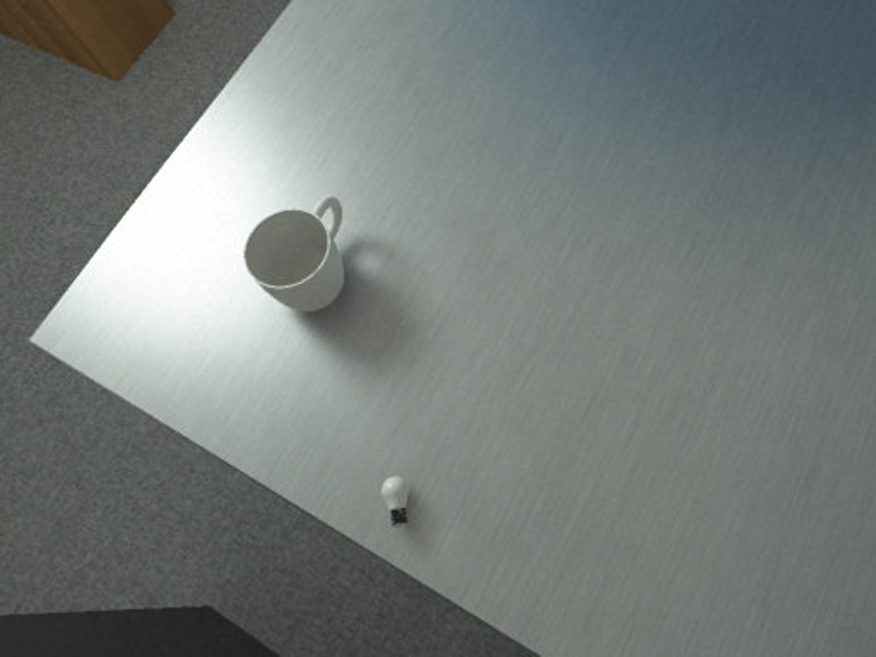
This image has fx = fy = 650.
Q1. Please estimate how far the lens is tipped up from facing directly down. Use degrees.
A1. 23°

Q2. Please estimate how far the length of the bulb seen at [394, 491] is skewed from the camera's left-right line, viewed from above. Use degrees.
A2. 81°

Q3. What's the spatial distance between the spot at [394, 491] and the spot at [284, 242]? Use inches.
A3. 10.4 inches

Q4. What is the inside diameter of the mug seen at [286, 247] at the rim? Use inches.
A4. 3.0 inches

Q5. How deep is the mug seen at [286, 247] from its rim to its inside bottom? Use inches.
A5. 2.5 inches

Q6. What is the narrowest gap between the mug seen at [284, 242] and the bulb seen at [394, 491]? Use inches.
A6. 6.9 inches

